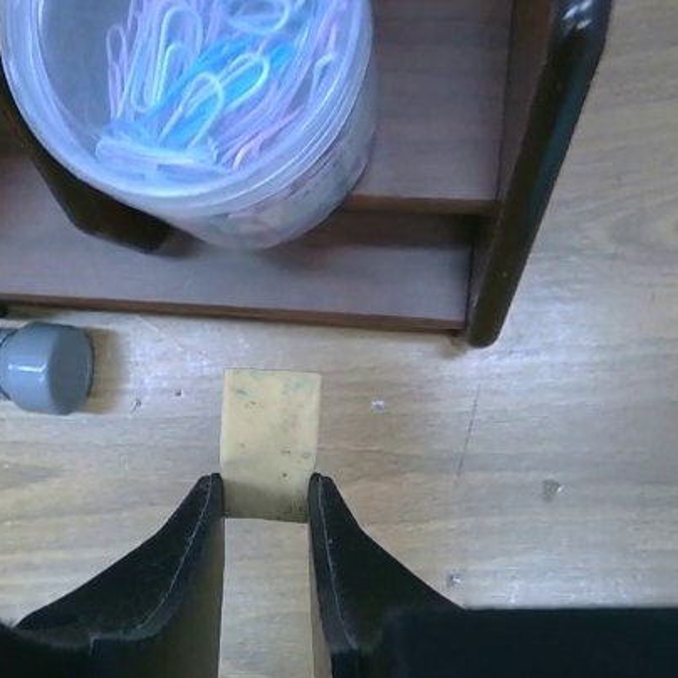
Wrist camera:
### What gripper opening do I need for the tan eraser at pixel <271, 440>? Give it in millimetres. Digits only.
22

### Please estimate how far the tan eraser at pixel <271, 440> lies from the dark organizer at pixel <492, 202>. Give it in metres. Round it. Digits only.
0.07

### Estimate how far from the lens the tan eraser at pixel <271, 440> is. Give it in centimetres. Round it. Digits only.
15

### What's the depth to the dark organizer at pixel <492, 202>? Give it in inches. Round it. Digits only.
6

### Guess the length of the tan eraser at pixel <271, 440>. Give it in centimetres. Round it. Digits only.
3

